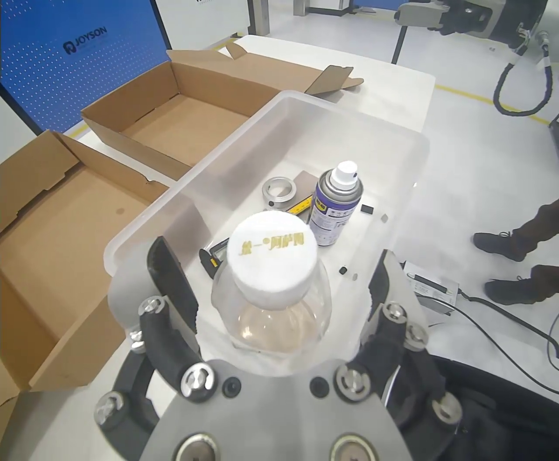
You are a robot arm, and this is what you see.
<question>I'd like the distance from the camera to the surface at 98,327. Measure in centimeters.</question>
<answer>18.0 centimetres</answer>
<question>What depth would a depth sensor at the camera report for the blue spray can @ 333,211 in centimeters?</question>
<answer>19.8 centimetres</answer>
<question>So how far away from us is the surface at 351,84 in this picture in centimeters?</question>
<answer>45.4 centimetres</answer>
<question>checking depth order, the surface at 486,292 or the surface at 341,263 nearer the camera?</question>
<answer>the surface at 341,263</answer>
